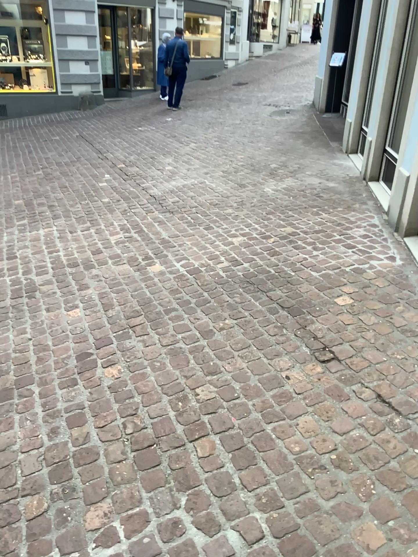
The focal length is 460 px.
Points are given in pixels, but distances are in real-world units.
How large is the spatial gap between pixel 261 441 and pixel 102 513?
0.65m

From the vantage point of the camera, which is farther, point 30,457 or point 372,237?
point 372,237

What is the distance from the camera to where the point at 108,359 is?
2453 mm

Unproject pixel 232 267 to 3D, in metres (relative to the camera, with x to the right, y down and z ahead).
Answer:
(0.18, -0.03, 3.30)

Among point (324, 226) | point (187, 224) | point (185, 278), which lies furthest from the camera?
point (187, 224)

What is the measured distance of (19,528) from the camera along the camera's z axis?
1.62m

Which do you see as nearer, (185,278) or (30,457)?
(30,457)

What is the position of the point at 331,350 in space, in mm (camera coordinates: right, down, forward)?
(624, 396, 2350)

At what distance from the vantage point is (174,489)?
66.4 inches

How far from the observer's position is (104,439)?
1939 millimetres

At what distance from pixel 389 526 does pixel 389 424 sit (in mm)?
453

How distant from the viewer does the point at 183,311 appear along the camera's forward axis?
2.82m

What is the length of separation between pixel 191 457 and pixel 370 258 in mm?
2097

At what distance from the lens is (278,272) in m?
3.18

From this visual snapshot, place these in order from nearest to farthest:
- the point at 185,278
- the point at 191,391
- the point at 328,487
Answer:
the point at 328,487
the point at 191,391
the point at 185,278

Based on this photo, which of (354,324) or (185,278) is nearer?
(354,324)

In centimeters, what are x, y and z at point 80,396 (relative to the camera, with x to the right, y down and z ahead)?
(-61, 59, 221)

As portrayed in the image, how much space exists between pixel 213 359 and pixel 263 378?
0.30 metres

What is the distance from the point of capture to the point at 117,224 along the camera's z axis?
4.34 meters

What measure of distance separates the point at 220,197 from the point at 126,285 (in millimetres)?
1892

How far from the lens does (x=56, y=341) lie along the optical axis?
266 centimetres

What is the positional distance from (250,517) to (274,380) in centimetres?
72

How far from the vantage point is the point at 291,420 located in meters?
1.94
